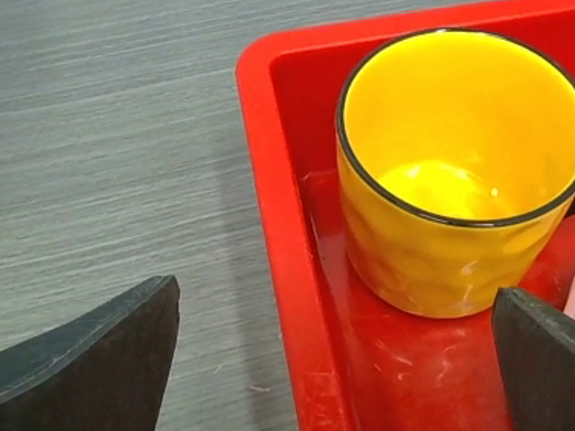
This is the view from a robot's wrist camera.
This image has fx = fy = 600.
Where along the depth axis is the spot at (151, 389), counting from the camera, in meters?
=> 0.14 meters
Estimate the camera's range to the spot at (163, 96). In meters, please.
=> 0.34 meters
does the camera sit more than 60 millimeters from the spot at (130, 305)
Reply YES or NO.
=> YES
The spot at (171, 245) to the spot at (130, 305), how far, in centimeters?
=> 16 centimeters
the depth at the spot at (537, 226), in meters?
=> 0.18 meters
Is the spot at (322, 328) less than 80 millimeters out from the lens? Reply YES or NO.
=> NO
